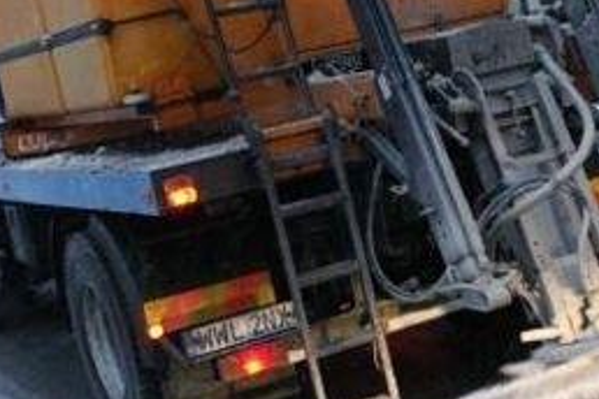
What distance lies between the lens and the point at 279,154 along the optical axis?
17.5ft

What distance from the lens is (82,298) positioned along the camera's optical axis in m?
6.73

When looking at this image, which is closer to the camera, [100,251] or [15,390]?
[100,251]

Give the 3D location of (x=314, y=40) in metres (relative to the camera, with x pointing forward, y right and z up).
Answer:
(6.24, 0.07, 0.75)

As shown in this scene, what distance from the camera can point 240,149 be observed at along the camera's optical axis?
530cm

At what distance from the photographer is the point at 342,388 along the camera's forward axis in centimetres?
668

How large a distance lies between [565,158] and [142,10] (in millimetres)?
2231

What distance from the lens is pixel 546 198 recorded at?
504 centimetres

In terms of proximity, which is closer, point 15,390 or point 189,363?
point 189,363

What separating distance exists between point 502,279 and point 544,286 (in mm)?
171

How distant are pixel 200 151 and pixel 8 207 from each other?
334 centimetres

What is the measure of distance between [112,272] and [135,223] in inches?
13.3

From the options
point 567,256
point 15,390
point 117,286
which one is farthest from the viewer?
point 15,390

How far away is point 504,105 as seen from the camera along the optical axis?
17.9ft

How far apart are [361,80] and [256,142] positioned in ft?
2.67

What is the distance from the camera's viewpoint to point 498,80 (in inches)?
217

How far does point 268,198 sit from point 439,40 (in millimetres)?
993

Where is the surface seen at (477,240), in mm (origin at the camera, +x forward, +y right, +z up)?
(5072, 686, -158)

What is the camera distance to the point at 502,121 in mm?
5458

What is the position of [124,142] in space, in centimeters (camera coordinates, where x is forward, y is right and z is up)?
(688, -89, 29)

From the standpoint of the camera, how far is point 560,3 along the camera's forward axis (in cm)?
591

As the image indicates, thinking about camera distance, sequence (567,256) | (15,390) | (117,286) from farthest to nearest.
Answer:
1. (15,390)
2. (117,286)
3. (567,256)
